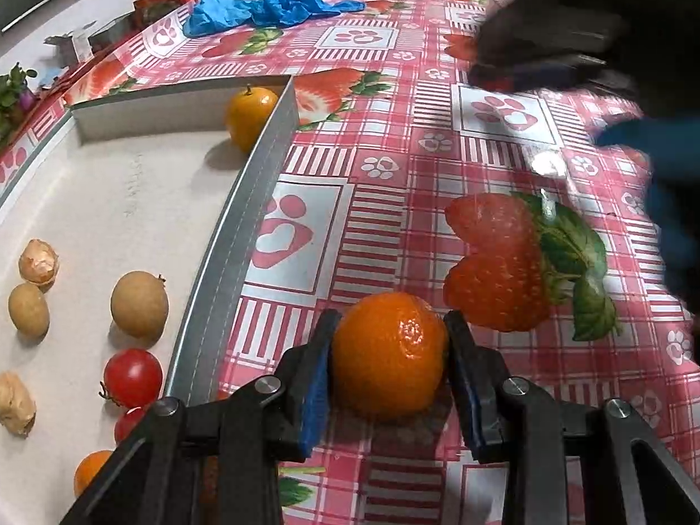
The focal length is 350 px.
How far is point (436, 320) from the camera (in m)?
0.104
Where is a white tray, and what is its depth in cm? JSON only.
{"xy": [121, 195], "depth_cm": 16.3}
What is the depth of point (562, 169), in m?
0.190
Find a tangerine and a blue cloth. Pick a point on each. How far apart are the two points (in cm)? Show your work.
Tangerine: pixel (389, 345), depth ~ 9.3 cm
Blue cloth: pixel (218, 13), depth ~ 33.2 cm
Difference across the image ~ 37.5 cm
Depth difference = 33.2 - 9.3 = 23.9 cm
Distance = sqrt(difference across the image**2 + depth difference**2) = sqrt(37.5**2 + 23.9**2) = 44.5 cm
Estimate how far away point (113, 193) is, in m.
0.163
